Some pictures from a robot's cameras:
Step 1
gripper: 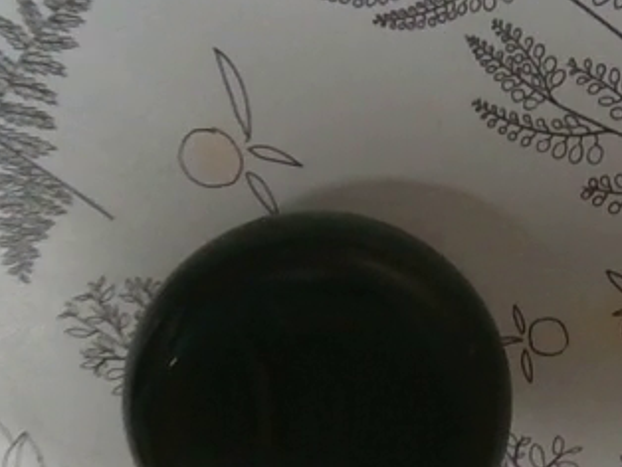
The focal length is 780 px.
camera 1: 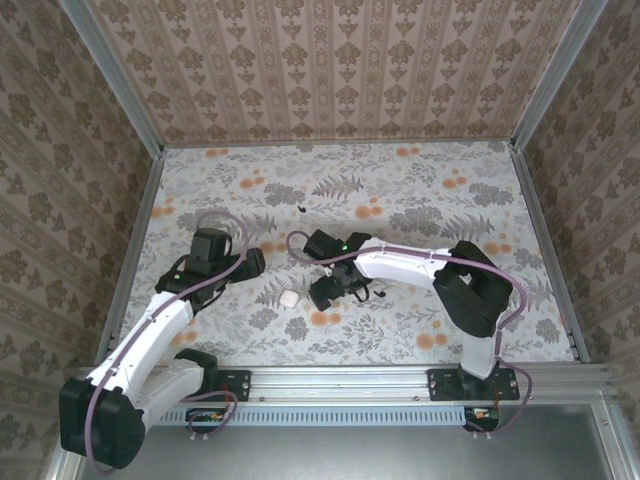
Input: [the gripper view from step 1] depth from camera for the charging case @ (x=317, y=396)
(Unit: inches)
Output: Approximately 3.7 inches
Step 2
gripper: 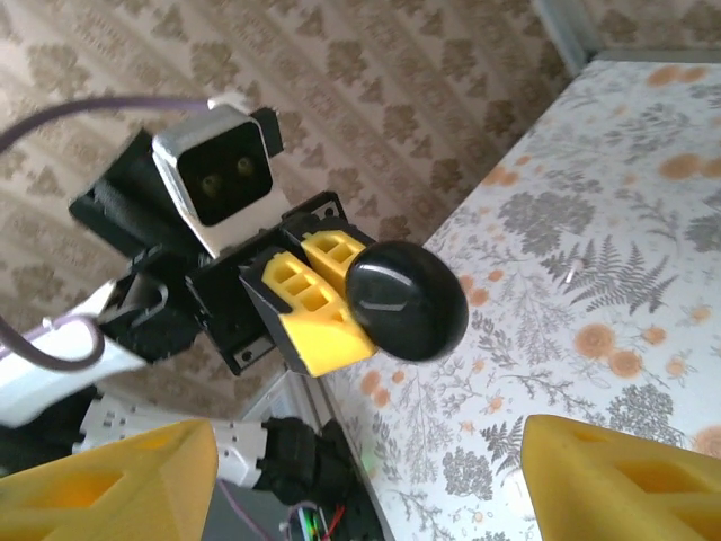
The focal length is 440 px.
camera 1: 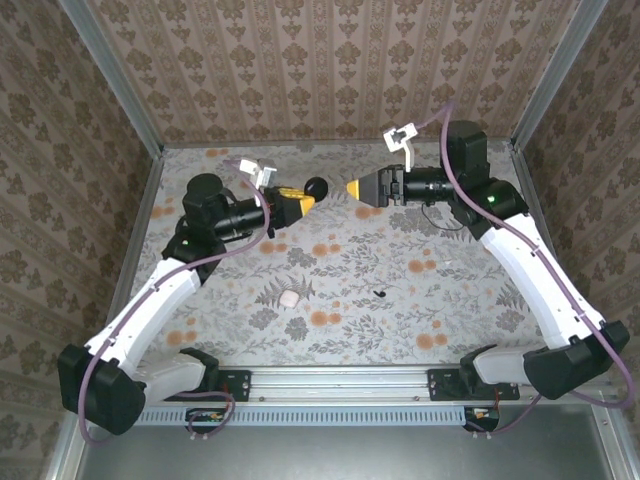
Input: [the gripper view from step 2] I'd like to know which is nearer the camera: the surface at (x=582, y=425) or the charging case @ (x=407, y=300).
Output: The surface at (x=582, y=425)
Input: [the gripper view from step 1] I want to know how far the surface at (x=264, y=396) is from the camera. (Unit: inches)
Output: Approximately 3.7 inches
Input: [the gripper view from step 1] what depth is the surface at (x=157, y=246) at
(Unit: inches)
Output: Approximately 4.3 inches
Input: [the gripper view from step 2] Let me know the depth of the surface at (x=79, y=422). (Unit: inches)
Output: Approximately 17.4 inches
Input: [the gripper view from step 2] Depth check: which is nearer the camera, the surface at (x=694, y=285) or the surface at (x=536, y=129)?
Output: The surface at (x=694, y=285)
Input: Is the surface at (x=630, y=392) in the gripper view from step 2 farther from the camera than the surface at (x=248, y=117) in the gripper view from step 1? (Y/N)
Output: Y
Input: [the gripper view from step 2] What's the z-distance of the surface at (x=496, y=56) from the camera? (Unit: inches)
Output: Approximately 29.7 inches
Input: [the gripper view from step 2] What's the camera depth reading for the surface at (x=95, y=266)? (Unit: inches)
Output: Approximately 27.0 inches
